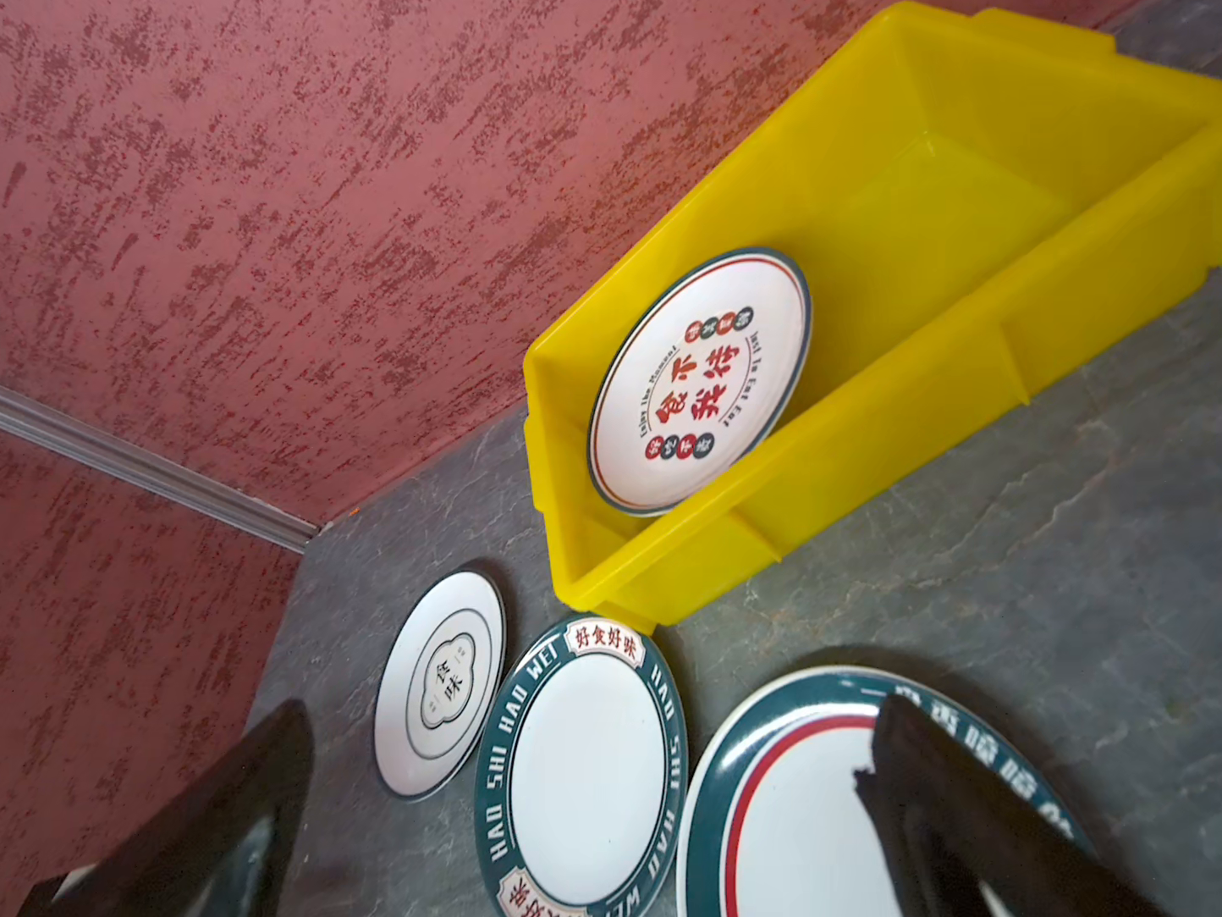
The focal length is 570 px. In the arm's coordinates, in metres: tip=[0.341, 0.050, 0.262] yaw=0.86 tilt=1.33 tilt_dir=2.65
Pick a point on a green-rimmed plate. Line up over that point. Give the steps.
Green-rimmed plate: at (782, 863)
Going straight down, the gripper lands at: (988, 889)
Offset right in the image ≈ -0.085 m
Offset up in the image ≈ 0.017 m
Image right, in the arm's axes = (cos(yaw), sin(yaw)) = (cos(0.86), sin(0.86)) = (0.652, 0.758)
Image up, in the arm's axes = (-sin(yaw), cos(yaw)) = (-0.758, 0.652)
Move = offset right × image right + offset up × image up = -0.085 × (0.652, 0.758) + 0.017 × (-0.758, 0.652) = (-0.068, -0.053) m
Goal = tip + move = (0.341, 0.050) + (-0.068, -0.053) = (0.273, -0.003) m
Length of the move = √((-0.068)² + (-0.053)²) = 0.086 m
Lined up before moving (within 0.02 m)? 0.086 ≥ 0.02, so no
